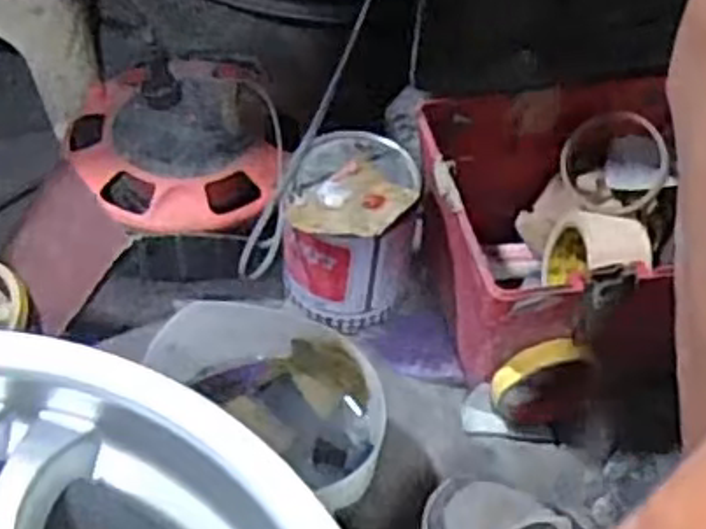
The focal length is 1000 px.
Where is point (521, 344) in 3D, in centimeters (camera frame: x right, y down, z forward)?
(12.3, 5.8, 73.2)

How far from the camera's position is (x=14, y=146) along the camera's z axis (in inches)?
35.56

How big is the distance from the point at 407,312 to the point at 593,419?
6.80 inches

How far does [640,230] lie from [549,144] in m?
0.101

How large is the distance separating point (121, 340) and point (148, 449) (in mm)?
286

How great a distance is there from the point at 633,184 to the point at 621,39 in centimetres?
11.7

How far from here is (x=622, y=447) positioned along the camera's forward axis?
812 mm

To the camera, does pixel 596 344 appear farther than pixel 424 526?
Yes

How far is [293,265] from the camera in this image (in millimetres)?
786

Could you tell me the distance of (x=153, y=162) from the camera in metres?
0.794

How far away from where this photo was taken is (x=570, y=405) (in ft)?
2.573

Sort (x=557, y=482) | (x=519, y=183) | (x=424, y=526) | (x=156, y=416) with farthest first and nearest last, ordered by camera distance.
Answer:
(x=519, y=183)
(x=557, y=482)
(x=424, y=526)
(x=156, y=416)

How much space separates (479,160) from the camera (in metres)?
0.805

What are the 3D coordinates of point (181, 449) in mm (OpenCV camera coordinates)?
(-85, 91, 498)

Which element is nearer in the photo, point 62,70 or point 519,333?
point 519,333

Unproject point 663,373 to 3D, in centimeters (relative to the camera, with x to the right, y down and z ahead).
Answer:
(24.3, 8.6, 78.4)

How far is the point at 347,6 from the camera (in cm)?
102.8

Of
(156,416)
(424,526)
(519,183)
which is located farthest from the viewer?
(519,183)

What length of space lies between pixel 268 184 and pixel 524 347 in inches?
9.42

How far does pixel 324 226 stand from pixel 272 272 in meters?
0.122

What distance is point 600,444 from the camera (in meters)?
0.807

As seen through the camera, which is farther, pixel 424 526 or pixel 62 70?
pixel 62 70

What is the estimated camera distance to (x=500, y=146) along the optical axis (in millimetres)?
804
